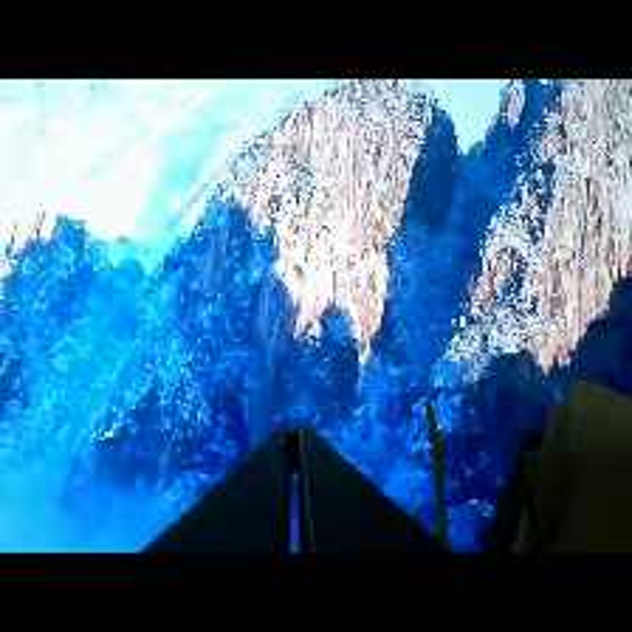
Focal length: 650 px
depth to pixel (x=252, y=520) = 4.4 inches
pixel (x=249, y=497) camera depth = 4.7 inches
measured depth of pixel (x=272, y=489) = 4.9 inches
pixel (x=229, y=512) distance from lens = 4.4 inches
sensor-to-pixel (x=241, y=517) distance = 4.4 inches
